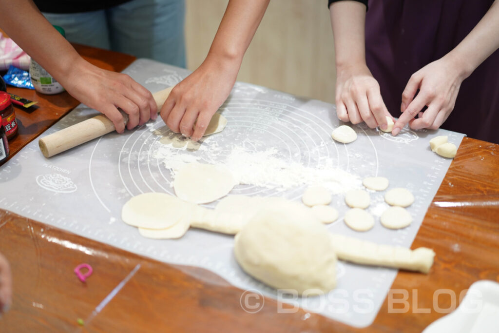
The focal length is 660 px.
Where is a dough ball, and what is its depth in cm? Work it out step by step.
Location: (288, 249)
Edges: (242, 228), (335, 271)
Size in the image = √((335 − 242)² + (271 − 228)²) = 102 px
Real size ≈ 13.3 cm
Distance = focal length × real size ÷ size in the image = 660 × 13.3 ÷ 102 = 86.1 cm
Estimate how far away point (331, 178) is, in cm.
102.0
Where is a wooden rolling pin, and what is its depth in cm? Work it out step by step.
Location: (87, 129)
Edges: (41, 149), (172, 88)
Size in the image = √((172 − 41)² + (149 − 88)²) = 145 px
Real size ≈ 23.3 cm
Distance = focal length × real size ÷ size in the image = 660 × 23.3 ÷ 145 = 106.1 cm
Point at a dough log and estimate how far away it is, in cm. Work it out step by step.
Location: (382, 254)
Edges: (333, 245), (432, 263)
Size in the image = √((432 − 333)² + (263 − 245)²) = 101 px
Real size ≈ 13.6 cm
Distance = focal length × real size ÷ size in the image = 660 × 13.6 ÷ 101 = 88.9 cm
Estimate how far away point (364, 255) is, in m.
0.890
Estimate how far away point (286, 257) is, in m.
0.858
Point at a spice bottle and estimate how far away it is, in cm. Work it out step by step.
Location: (44, 76)
Edges: (43, 93), (54, 25)
Size in the image = √((54 − 43)² + (93 − 25)²) = 69 px
Real size ≈ 12.2 cm
Distance = focal length × real size ÷ size in the image = 660 × 12.2 ÷ 69 = 116.7 cm
